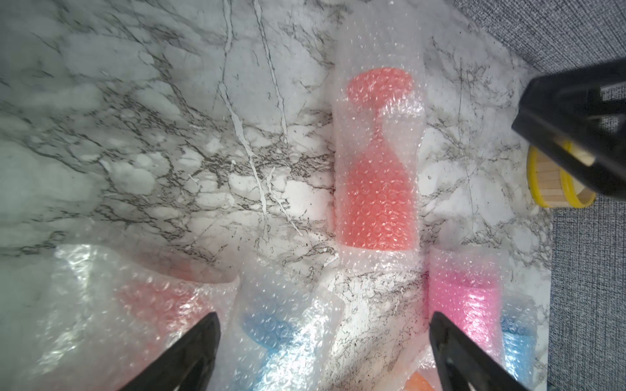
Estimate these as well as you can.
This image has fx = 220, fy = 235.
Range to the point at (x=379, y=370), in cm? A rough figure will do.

30

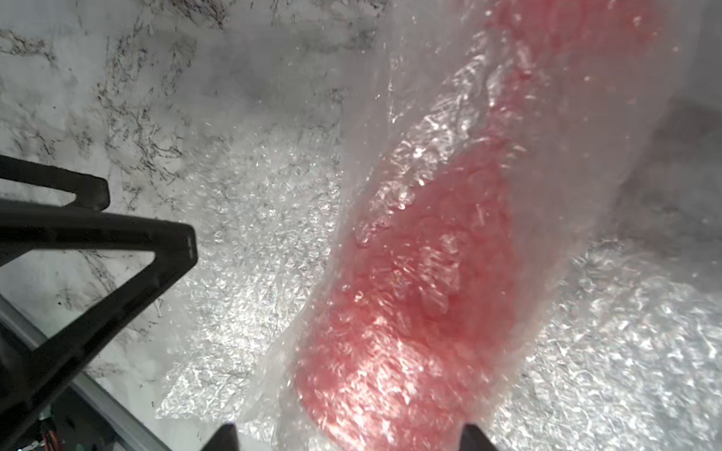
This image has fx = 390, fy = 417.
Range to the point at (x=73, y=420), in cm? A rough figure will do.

34

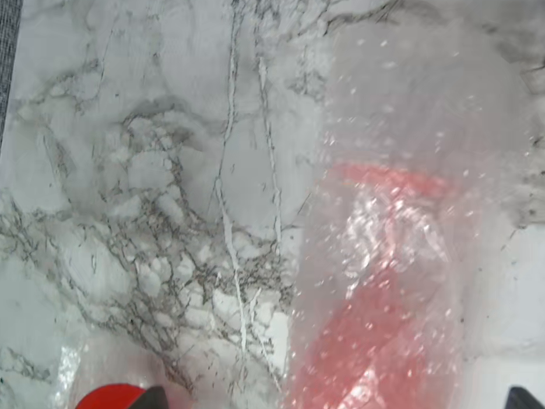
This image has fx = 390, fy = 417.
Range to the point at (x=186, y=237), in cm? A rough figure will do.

36

